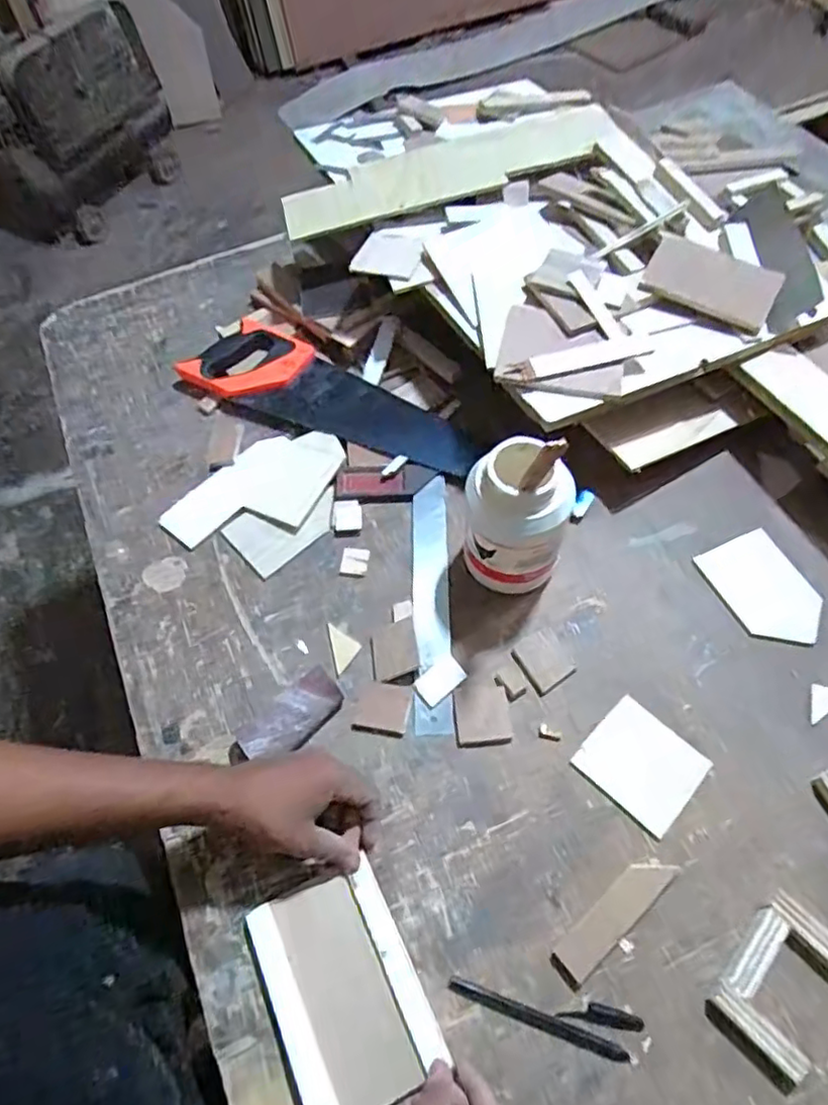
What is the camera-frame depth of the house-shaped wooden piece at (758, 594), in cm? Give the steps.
Edge pixels: (725, 542), (811, 646)
Real span across the line of sight ≈ 13.7 cm
Span in the image = sqrt((811 - 725)^2 + (646 - 542)^2) = 135 px
Focal length ≈ 630 px
Depth = focal length * real span / span in the image = 630 * 13.7 / 135 = 63.9 cm
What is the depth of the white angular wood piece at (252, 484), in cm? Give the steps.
Edge pixels: (189, 550), (339, 440)
Real span across the line of sight ≈ 21.4 cm
Span in the image = sqrt((339 - 189)^2 + (550 - 440)^2) = 186 px
Depth = focal length * real span / span in the image = 630 * 21.4 / 186 = 72.5 cm
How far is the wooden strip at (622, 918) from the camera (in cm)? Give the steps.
Edge pixels: (677, 866), (568, 986)
Real span across the line of sight ≈ 13.0 cm
Span in the image = sqrt((677 - 568)^2 + (986 - 866)^2) = 162 px
Depth = focal length * real span / span in the image = 630 * 13.0 / 162 = 50.6 cm
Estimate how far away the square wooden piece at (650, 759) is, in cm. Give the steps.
Edge pixels: (594, 728), (688, 804)
Real span across the line of sight ≈ 10.8 cm
Span in the image = sqrt((688 - 594)^2 + (804 - 728)^2) = 121 px
Depth = focal length * real span / span in the image = 630 * 10.8 / 121 = 56.2 cm
